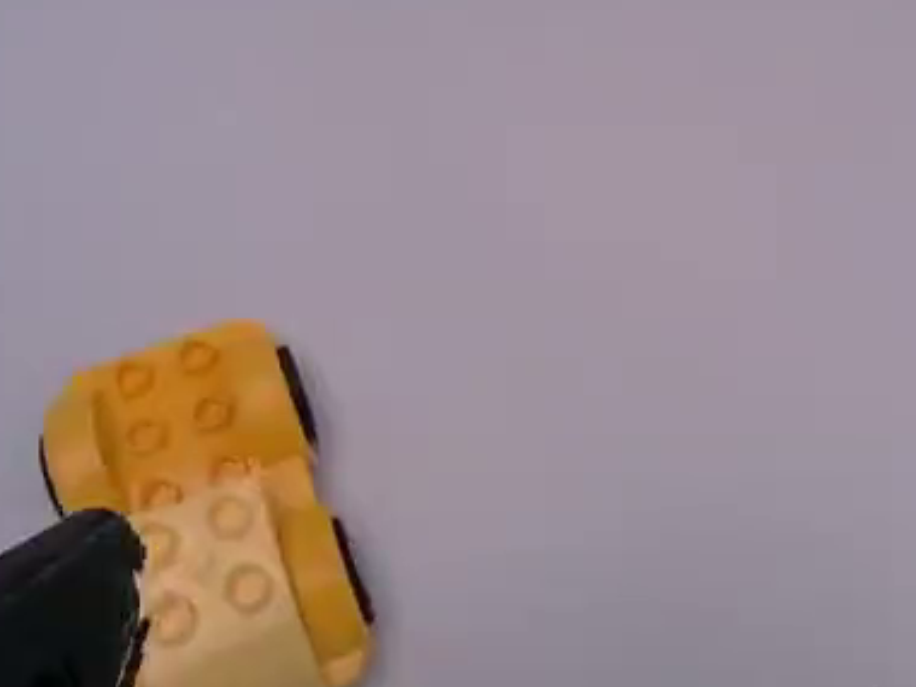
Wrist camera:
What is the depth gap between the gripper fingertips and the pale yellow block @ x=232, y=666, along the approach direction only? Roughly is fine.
6 cm
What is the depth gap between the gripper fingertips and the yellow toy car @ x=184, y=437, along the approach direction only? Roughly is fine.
11 cm
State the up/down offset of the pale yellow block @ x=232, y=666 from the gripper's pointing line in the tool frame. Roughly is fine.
Down 10 cm
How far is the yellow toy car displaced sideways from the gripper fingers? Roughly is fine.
Left 10 cm
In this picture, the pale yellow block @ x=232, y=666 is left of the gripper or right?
Left
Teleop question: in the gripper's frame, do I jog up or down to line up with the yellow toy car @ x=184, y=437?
Down
